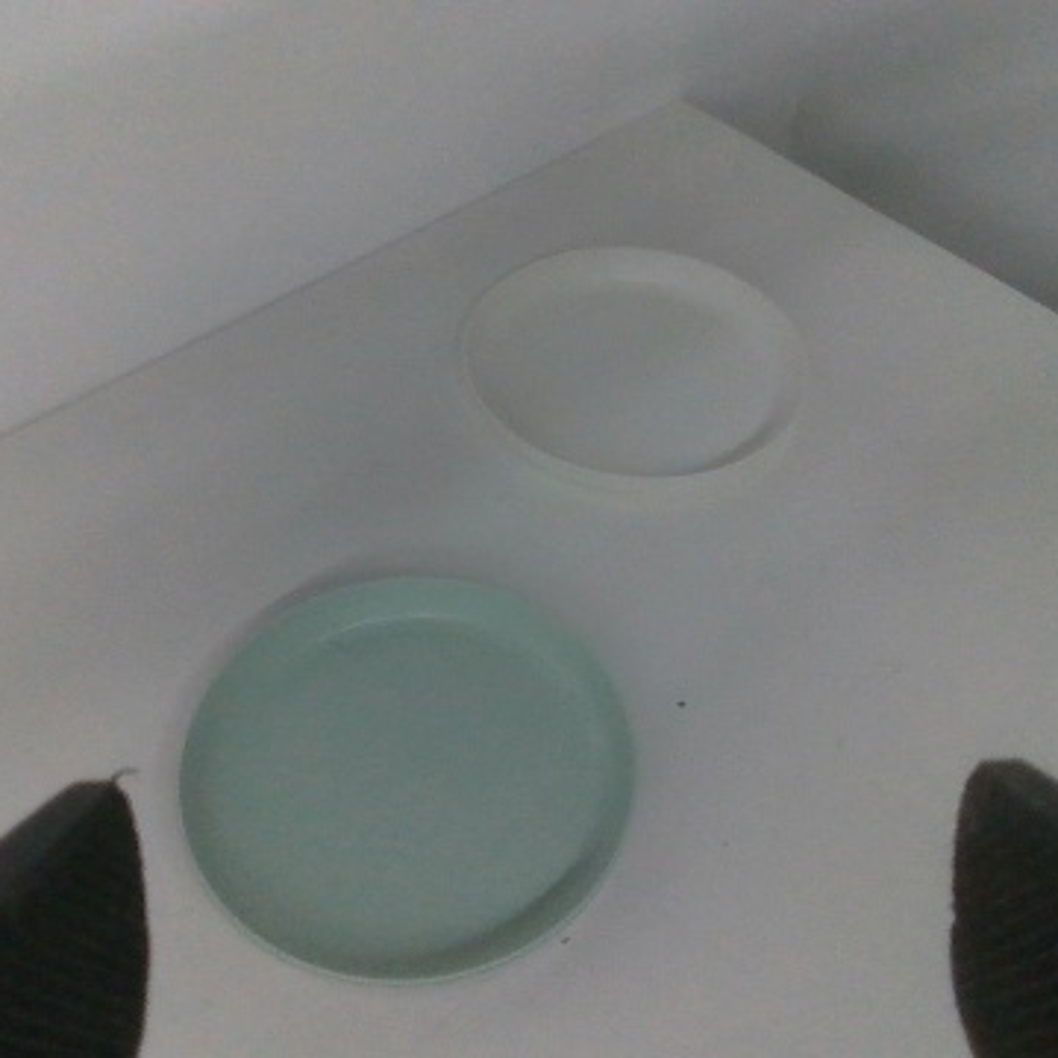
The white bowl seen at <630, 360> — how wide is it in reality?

18.2 centimetres

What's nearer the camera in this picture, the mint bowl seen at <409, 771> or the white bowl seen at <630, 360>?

The mint bowl

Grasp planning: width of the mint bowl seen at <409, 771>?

18.8 centimetres

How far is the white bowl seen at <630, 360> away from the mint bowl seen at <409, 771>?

28.4 centimetres

